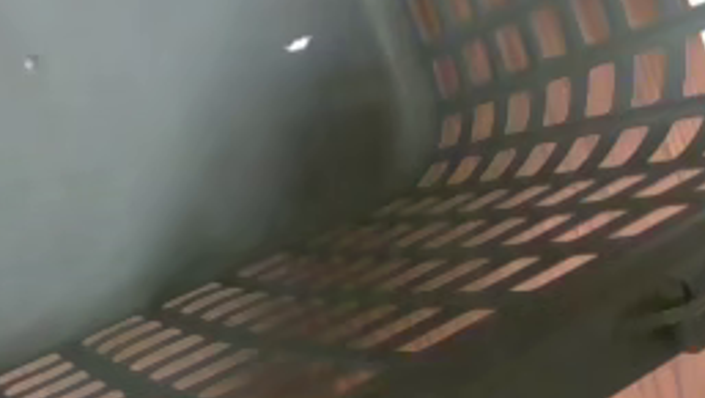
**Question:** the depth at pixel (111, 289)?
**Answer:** 401 mm

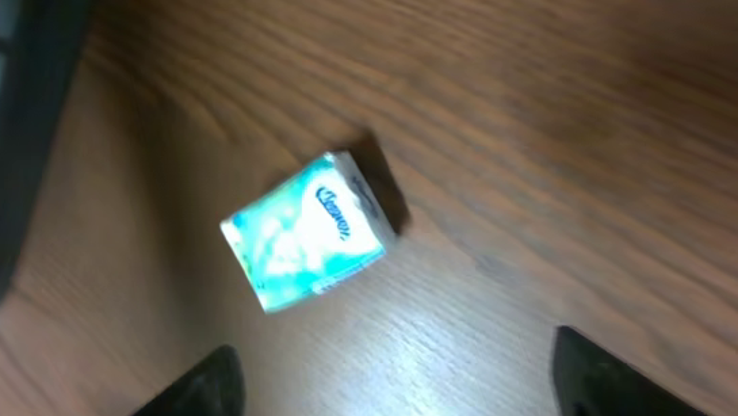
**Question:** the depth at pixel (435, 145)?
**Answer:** 215 mm

